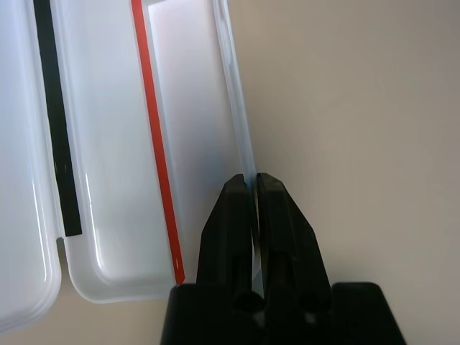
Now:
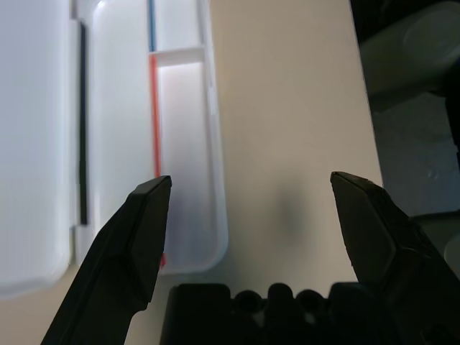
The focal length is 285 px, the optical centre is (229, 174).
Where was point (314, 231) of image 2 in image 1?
[414, 222]
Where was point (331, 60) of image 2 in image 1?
out of view
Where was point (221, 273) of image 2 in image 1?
hidden
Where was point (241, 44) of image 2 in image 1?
out of view
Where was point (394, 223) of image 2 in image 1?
on the gripper
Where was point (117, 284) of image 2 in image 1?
on the gripper
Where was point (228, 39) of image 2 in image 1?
out of view
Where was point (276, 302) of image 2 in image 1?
on the gripper
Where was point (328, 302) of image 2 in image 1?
on the gripper
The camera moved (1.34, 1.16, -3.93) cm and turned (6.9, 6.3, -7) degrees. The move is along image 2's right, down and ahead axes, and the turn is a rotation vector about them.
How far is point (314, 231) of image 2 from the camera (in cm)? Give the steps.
Same point in image 1: (414, 222)
Lens distortion: small
With the camera's turn undone = (414, 222) rotated by (-6.9, -6.3, 7) degrees = (368, 274)
Disparity in x = 368 - 314 = 54 px
Pixels from centre = 368 - 229 = 139 px
Depth = (focal length × move right - pixels from centre × move ahead) / disparity = (285 × 1.34 - 139 × (-3.93)) / 54 = (381.9 - (-546.27)) / 54 = 928.17 / 54 = 17.2 cm
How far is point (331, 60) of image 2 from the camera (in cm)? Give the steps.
Same point in image 1: out of view, so can't triangulate
Depth ≈ 18.8 cm
